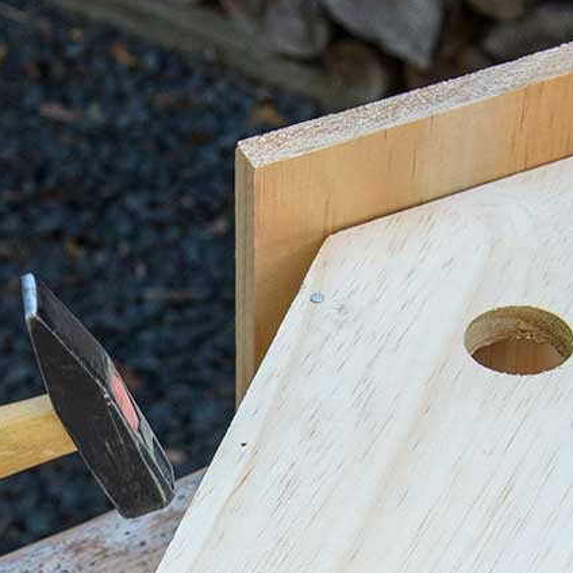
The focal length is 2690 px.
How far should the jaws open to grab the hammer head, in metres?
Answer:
My estimate is 0.021 m.
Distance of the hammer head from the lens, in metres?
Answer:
The hammer head sits about 0.779 m away.
